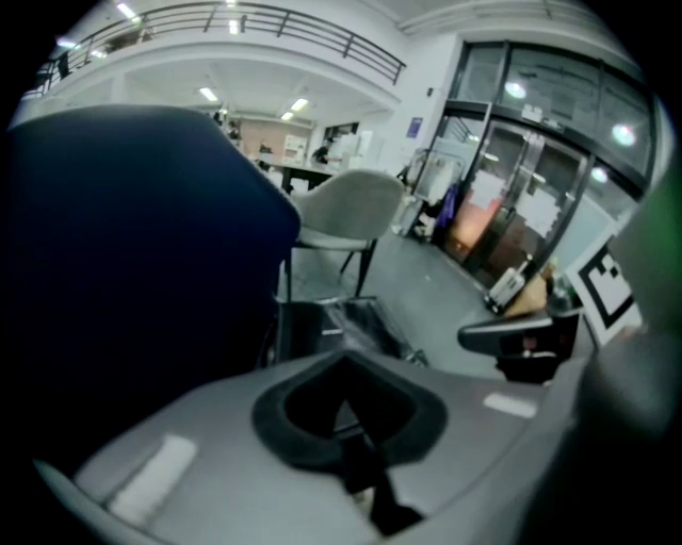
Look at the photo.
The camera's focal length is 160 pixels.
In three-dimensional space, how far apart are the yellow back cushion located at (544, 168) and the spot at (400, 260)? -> I don't see a yellow back cushion.
At which pixel can you see any bag, and how far away, in meters? -> (337, 325), 0.3 metres
